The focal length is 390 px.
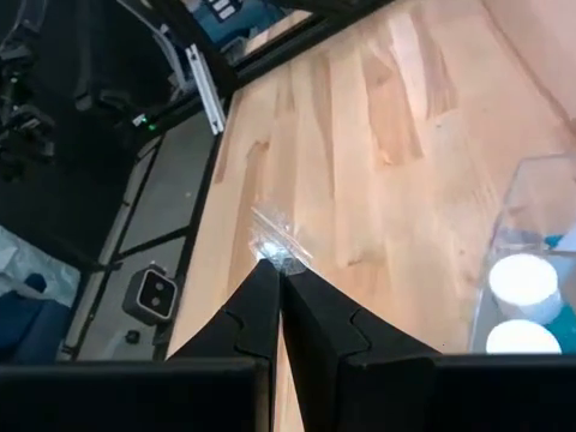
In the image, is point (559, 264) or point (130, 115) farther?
point (130, 115)

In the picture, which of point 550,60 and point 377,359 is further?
point 550,60

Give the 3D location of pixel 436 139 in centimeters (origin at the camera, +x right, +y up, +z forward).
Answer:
(13.2, 6.9, 36.7)

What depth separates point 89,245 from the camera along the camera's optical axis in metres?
2.37

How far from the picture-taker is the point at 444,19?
472 mm

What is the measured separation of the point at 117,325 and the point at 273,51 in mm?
1688

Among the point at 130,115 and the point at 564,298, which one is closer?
the point at 564,298

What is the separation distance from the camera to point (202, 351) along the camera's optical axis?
0.198 feet

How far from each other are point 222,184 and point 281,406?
30.7cm

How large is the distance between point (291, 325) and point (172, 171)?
2.65m

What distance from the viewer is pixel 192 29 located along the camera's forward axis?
610 mm

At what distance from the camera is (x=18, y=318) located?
1238mm

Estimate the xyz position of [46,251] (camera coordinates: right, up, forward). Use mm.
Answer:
(-1384, -203, 2104)

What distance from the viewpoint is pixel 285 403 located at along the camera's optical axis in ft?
0.95

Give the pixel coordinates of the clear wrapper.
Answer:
[275,250]

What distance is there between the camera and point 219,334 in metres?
0.07

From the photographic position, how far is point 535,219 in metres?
0.28

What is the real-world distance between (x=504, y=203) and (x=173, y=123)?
0.63 meters
